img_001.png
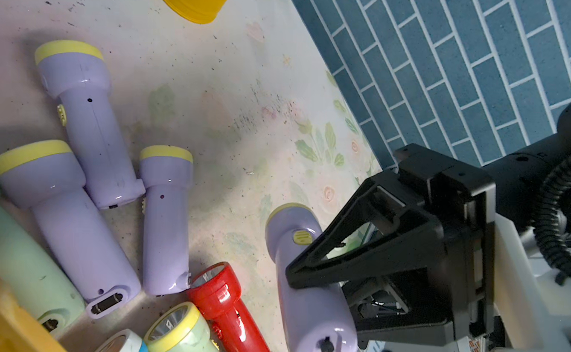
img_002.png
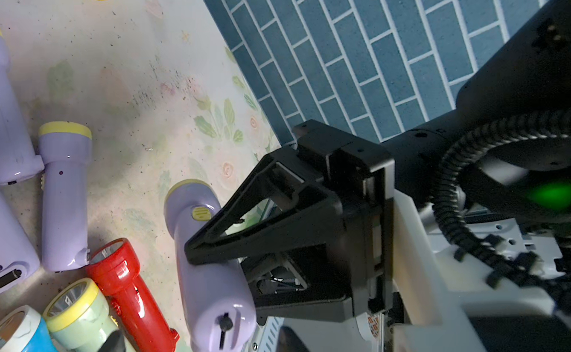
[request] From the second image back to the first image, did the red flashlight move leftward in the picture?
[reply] No.
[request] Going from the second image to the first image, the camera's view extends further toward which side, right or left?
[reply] Left.
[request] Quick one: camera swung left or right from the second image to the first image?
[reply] Left.
